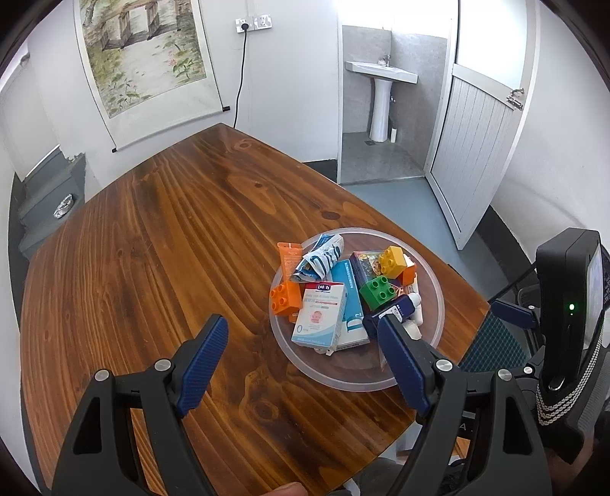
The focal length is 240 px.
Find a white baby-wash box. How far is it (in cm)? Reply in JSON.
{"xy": [320, 316], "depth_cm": 24.2}
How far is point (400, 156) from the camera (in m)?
1.814
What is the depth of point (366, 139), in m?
2.029
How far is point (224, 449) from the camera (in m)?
0.194
